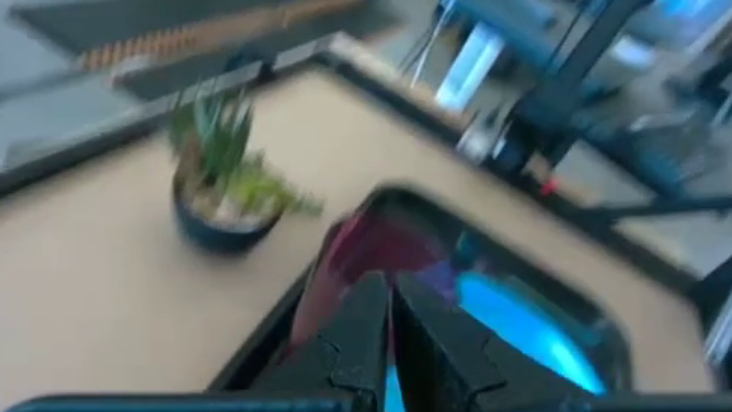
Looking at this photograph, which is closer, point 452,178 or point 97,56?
point 452,178

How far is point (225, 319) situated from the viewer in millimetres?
415

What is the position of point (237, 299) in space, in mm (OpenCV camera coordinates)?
(-116, 84, 434)

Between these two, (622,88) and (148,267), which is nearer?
(148,267)

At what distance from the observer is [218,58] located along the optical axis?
8.972 feet

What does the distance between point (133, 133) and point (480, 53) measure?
200.0 cm

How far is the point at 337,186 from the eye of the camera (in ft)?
2.086

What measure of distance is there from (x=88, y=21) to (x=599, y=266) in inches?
105.79

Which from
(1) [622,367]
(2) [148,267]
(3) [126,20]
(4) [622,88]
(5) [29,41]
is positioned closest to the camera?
(2) [148,267]

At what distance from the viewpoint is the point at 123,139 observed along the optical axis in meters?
0.513

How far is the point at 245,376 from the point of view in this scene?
1.234ft

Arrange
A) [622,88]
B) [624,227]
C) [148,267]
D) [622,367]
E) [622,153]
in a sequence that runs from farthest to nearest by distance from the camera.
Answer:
[622,88]
[622,153]
[624,227]
[622,367]
[148,267]

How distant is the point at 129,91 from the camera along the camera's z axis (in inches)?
86.38

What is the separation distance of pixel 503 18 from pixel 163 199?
1.156 meters

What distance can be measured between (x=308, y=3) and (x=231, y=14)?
912 mm

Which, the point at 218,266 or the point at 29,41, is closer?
the point at 218,266

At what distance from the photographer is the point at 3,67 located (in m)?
1.974

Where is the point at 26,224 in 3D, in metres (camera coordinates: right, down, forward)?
(-0.290, 0.015, 0.402)

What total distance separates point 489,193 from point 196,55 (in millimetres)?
2329

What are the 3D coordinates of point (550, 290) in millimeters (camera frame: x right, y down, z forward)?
(248, 114, 670)

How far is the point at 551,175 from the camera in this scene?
0.925m

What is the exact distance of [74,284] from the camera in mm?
382

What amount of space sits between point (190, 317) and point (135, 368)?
0.062 metres
